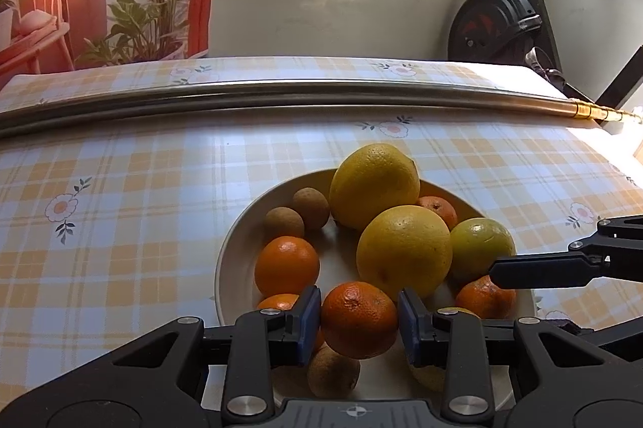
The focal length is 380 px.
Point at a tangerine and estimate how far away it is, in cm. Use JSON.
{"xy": [359, 316], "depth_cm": 14.0}
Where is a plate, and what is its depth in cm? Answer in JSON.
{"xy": [385, 377], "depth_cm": 19.3}
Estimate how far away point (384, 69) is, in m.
0.498
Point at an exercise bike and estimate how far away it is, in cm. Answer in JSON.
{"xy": [502, 23], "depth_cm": 114.4}
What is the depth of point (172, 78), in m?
0.393
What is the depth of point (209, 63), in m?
0.433
